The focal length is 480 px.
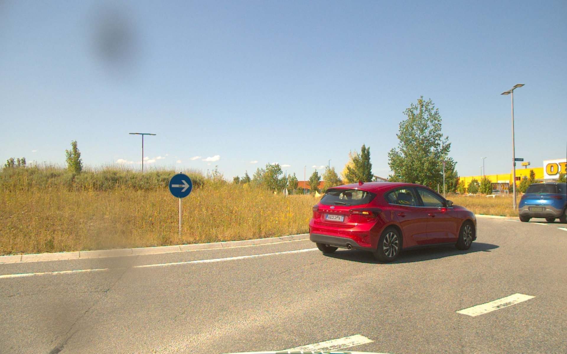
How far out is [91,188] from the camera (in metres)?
15.3

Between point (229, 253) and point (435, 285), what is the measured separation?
14.7 ft

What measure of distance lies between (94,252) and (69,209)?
4444 millimetres

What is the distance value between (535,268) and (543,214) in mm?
12670

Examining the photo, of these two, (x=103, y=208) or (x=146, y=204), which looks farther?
(x=146, y=204)

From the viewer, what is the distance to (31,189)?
15.1 meters

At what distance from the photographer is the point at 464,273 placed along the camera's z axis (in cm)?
772

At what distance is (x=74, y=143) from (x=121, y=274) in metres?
13.1

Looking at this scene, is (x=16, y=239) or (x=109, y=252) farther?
(x=16, y=239)

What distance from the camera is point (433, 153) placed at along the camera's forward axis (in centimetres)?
5073

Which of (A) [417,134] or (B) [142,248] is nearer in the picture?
(B) [142,248]

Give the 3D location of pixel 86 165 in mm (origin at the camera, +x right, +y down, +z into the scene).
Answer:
(-8792, -352, 20742)

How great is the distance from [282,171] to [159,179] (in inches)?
2257

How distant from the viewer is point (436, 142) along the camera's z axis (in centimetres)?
5031

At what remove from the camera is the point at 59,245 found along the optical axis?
10.4 m

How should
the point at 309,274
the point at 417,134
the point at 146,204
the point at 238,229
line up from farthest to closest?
the point at 417,134 > the point at 146,204 > the point at 238,229 > the point at 309,274

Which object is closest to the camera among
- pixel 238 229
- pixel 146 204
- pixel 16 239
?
pixel 16 239

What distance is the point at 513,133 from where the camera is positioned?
27.5 m

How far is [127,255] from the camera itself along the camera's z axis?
9676 mm

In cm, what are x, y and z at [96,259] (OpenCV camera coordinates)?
(-366, 156, 912)

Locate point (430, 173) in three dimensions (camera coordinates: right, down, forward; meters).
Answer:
(15.02, -0.10, 50.22)

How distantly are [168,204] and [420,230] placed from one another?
7.52 m

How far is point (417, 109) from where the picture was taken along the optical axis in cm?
5145
